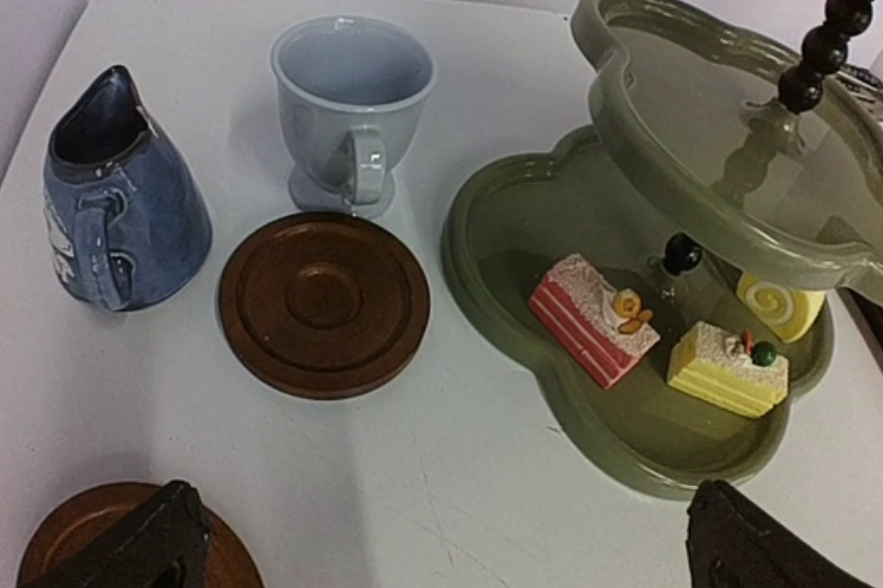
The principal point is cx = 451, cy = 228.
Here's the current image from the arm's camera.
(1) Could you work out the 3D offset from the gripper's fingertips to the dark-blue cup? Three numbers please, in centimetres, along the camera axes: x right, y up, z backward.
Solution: (-14.6, 6.0, -13.4)
